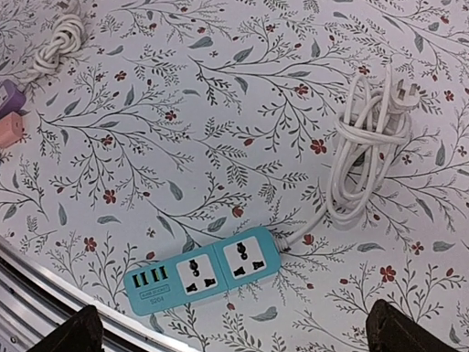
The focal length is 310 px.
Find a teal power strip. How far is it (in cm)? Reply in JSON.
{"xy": [209, 271], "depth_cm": 28.8}
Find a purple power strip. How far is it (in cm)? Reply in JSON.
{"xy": [6, 100], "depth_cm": 38.6}
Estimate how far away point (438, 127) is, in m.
0.33
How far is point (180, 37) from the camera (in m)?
0.41
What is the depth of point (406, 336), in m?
0.07
